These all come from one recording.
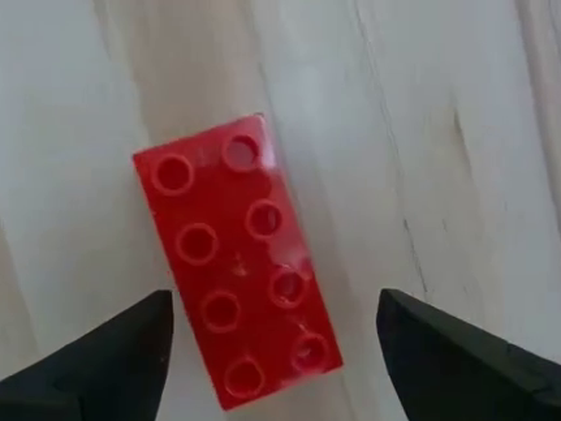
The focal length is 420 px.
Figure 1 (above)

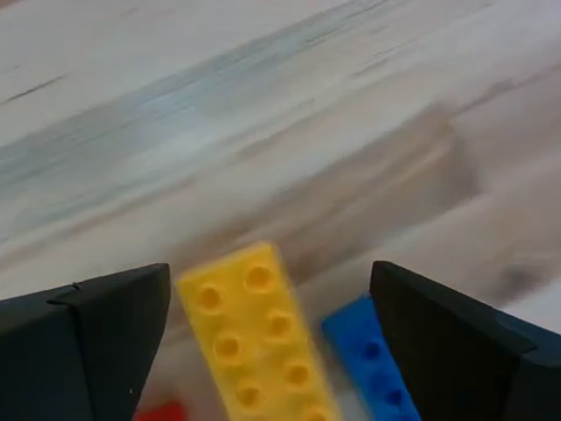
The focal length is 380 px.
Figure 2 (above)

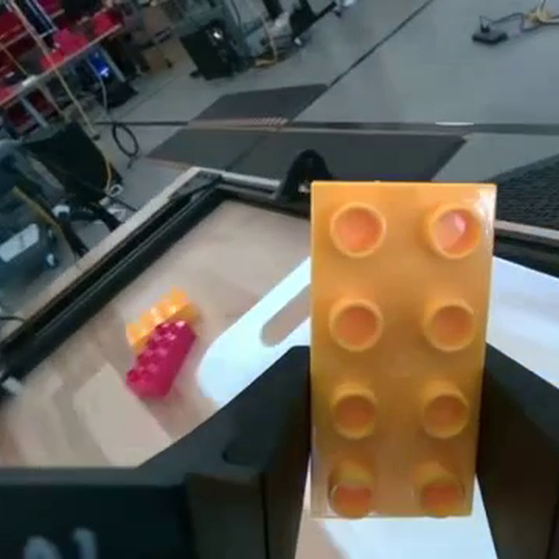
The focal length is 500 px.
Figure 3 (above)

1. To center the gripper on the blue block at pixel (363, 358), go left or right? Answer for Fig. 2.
Right, I think.
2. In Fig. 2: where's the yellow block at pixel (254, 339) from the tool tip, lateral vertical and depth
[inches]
Travel 0.2 inches to the left, 0.9 inches down and 0.1 inches forward.
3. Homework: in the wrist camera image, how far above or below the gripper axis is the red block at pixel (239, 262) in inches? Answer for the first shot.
Shift 0.8 inches up to line up.
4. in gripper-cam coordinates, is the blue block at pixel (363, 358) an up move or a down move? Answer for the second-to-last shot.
Move down in the image.
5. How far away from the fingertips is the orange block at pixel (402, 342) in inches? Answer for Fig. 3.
That's about 0.9 inches.
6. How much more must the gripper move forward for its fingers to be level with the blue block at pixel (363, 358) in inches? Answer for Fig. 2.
0.6 inches more.
